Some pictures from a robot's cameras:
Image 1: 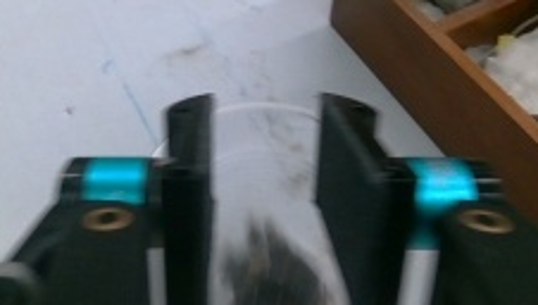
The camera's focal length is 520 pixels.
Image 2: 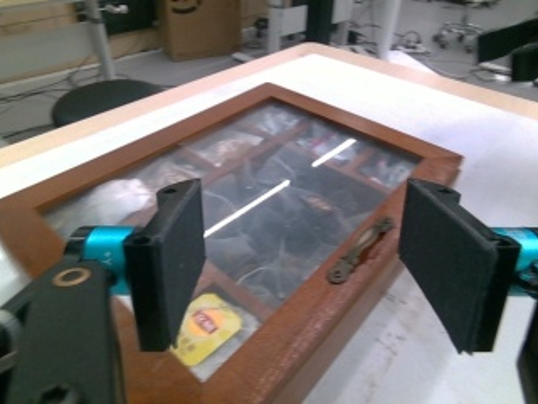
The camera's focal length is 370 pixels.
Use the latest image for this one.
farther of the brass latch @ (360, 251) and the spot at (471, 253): brass latch @ (360, 251)
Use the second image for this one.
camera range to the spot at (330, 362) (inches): 7.9
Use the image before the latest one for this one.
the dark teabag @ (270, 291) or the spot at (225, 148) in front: dark teabag @ (270, 291)
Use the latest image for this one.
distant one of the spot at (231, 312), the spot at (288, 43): spot at (288, 43)
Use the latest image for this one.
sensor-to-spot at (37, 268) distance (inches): 7.3
